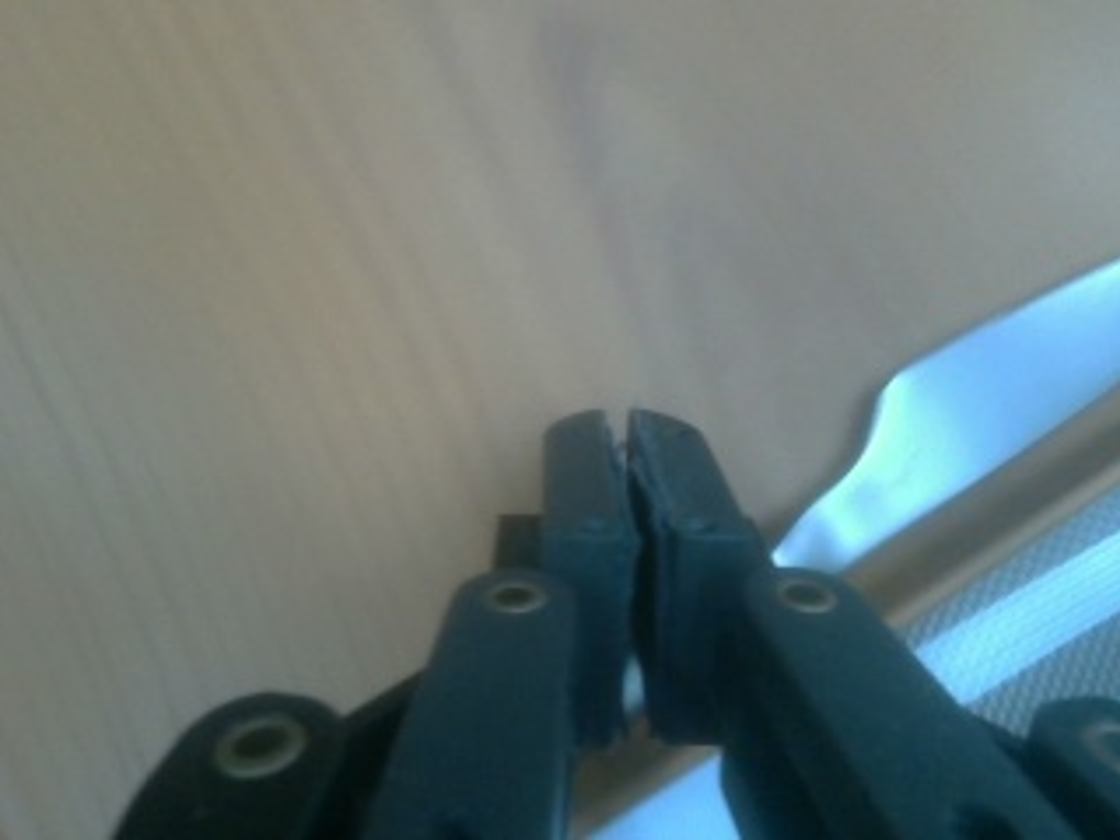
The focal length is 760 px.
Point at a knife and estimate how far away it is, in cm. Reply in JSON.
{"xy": [978, 400], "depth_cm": 13.2}
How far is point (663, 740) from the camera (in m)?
0.079
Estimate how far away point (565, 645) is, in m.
0.063
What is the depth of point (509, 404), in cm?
12.6
